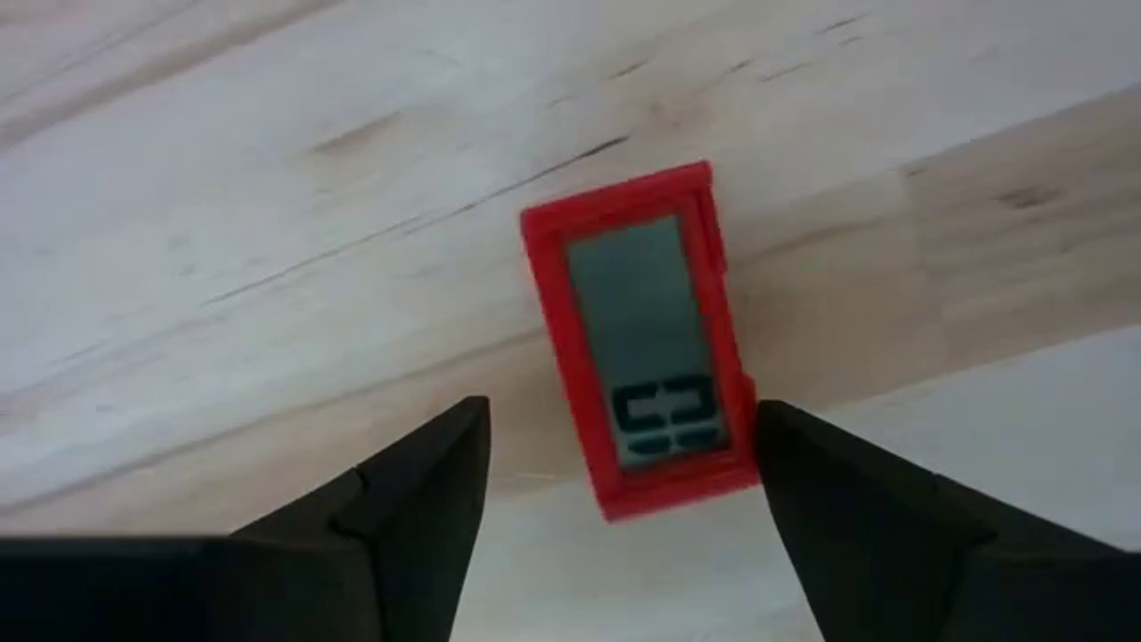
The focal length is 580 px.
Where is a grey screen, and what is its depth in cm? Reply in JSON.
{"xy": [646, 362], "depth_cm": 10.8}
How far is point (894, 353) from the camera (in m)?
0.12
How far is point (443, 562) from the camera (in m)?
0.08
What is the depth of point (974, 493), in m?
0.07
